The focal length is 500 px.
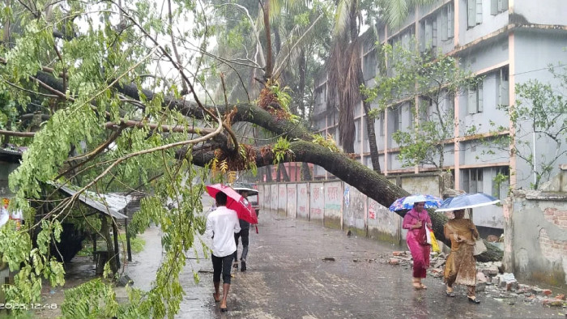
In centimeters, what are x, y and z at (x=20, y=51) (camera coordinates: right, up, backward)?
(-278, 114, -528)

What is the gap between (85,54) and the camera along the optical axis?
5918mm

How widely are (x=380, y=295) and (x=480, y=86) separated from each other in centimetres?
1189

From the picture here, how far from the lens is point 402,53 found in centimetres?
1662

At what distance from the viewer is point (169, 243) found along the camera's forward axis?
5.57 metres

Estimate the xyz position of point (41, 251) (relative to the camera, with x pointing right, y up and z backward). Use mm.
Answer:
(-2013, -765, -4156)

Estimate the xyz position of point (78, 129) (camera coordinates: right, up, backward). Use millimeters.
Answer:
(-1838, 265, -4469)

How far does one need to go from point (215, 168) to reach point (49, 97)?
269cm

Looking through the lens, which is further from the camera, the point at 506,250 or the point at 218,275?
the point at 506,250

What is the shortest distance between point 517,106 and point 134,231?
1056cm

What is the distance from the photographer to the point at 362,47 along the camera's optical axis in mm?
28109

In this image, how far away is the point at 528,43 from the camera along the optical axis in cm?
1587

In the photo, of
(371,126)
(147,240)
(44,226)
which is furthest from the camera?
(371,126)

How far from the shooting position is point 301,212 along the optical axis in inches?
1074

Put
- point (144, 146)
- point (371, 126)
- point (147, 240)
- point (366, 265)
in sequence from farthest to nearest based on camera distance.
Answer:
point (371, 126) → point (147, 240) → point (366, 265) → point (144, 146)

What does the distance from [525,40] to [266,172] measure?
105 ft

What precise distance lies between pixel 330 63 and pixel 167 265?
63.4ft

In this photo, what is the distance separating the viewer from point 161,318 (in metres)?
4.91

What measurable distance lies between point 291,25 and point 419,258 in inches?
718

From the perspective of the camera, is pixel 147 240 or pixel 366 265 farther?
pixel 147 240

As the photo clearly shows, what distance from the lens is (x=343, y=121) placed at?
68.8ft

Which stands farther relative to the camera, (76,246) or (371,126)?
(371,126)

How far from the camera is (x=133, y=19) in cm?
523
